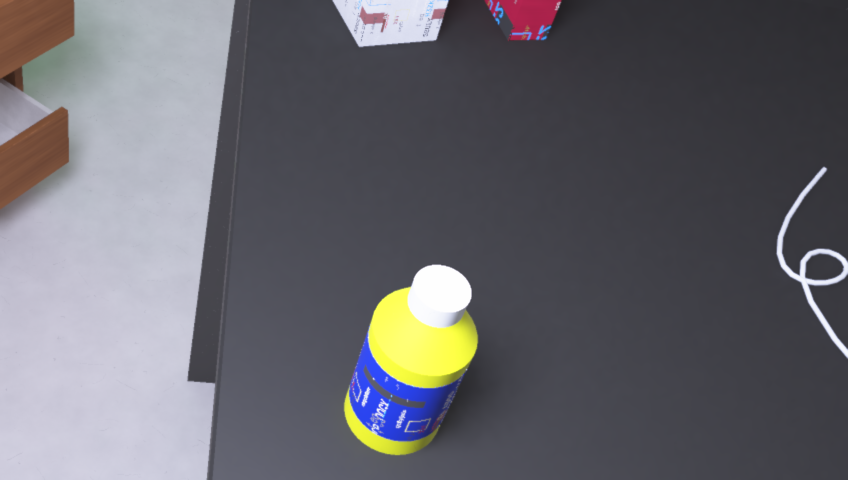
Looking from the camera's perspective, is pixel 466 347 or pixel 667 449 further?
pixel 667 449

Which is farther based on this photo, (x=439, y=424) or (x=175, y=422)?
(x=175, y=422)

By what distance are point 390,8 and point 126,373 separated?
0.91 metres

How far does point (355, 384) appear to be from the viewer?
0.56 metres

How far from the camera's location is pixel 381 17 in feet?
2.63

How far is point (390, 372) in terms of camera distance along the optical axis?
52.7 cm

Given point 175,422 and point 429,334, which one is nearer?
point 429,334

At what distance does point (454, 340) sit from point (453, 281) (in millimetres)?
31

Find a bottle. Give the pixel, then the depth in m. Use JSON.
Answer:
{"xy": [412, 362], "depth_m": 0.518}

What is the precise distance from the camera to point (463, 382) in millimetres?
624

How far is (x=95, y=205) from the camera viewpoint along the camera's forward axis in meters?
1.70

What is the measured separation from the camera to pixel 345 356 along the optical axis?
2.019ft

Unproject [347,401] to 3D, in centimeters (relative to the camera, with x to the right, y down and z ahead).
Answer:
(-4.4, 9.3, 58.4)

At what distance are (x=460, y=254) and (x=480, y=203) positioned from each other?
55 mm

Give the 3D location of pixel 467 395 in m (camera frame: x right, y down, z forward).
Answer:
(0.026, 0.095, 0.618)

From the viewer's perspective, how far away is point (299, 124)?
74.1 centimetres

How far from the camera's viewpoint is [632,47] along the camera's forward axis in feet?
3.00

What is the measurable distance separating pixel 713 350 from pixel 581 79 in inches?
10.97
